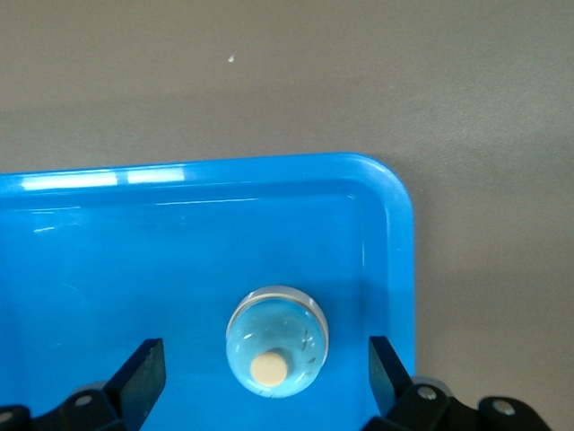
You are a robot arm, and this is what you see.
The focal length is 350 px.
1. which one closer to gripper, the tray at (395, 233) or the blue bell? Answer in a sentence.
It's the blue bell that's closer.
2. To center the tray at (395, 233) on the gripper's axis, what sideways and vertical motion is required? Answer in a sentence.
Move 67 mm right and 48 mm up.
